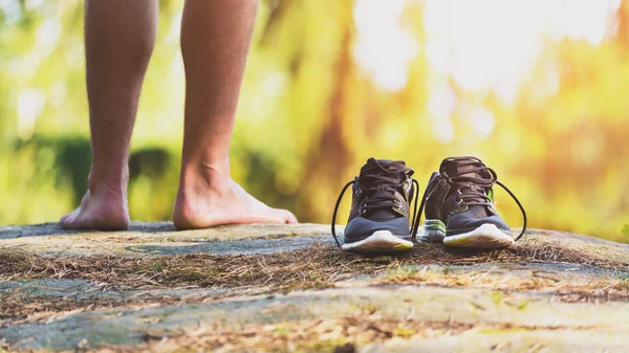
range the white rubber sole seen at [378, 244] to the brown sneaker seen at [464, 206]:
0.16 m.
Euclidean distance the spot at pixel [214, 98] to the spot at pixel [363, 212]:
0.50 m.
the brown sneaker seen at [464, 206] distance from viewpoint:
1.44 m.
extra camera distance the spot at pixel [214, 98] compared to the white rubber sole seen at [378, 244]:
0.46 m.
distance from camera to the spot at pixel [363, 212]:
1.44 m.
camera range to the spot at pixel [142, 35]:
1.86 m.
